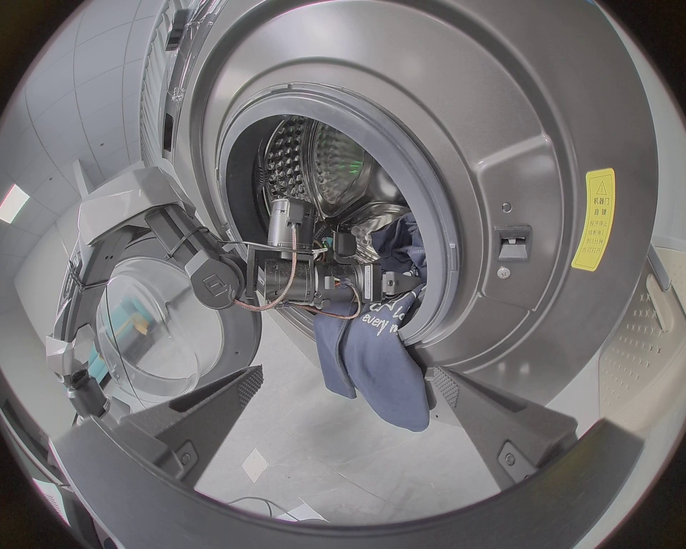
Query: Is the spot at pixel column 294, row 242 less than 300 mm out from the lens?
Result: Yep.
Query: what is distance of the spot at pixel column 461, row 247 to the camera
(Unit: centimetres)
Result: 10.6
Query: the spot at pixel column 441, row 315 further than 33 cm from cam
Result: Nope.
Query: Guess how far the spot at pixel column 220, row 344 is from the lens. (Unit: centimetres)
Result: 33.7
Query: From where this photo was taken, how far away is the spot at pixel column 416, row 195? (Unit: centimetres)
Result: 10.0
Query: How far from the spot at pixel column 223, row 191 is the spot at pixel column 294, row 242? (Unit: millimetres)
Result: 141
